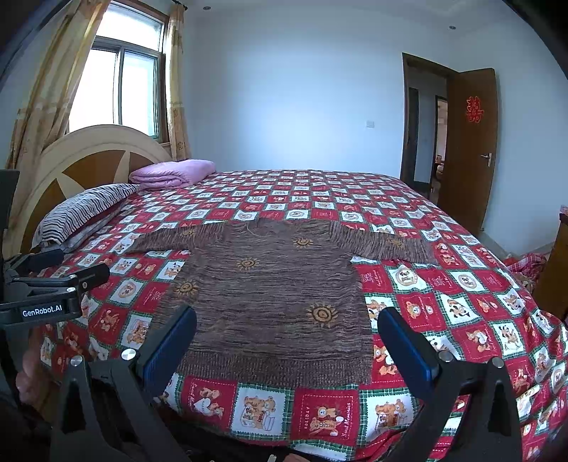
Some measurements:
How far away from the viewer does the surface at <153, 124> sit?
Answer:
150 cm
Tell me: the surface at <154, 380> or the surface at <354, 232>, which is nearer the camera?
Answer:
the surface at <154, 380>
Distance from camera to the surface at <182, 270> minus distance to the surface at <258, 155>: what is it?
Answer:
-160 cm
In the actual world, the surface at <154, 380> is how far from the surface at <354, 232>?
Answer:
56 cm
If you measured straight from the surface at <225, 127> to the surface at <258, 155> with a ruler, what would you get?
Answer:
46 cm
